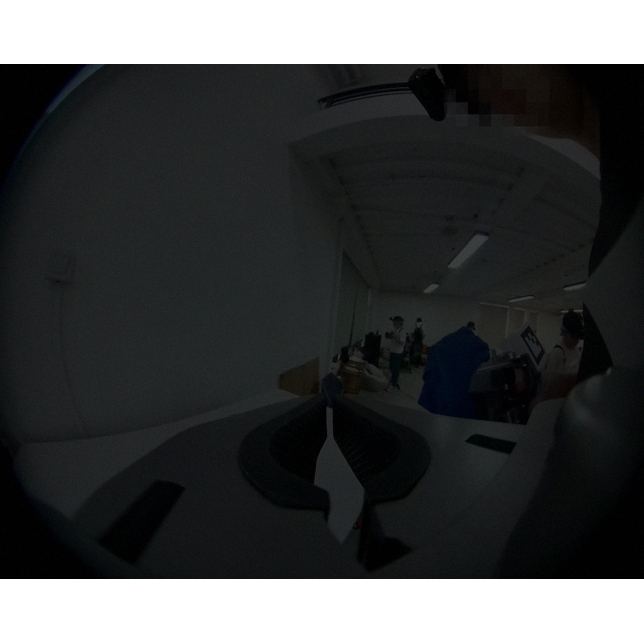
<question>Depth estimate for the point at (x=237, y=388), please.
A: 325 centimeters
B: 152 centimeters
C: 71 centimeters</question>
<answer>C: 71 centimeters</answer>
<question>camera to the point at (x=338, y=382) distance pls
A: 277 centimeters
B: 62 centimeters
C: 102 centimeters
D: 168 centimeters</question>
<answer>D: 168 centimeters</answer>
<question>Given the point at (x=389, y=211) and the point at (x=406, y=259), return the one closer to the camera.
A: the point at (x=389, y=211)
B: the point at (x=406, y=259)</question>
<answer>A: the point at (x=389, y=211)</answer>
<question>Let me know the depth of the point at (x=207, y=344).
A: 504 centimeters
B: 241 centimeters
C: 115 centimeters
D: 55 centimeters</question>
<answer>D: 55 centimeters</answer>
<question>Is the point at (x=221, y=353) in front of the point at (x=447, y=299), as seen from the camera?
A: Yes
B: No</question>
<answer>A: Yes</answer>
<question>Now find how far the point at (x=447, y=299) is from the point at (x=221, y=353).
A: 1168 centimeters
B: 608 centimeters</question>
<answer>B: 608 centimeters</answer>
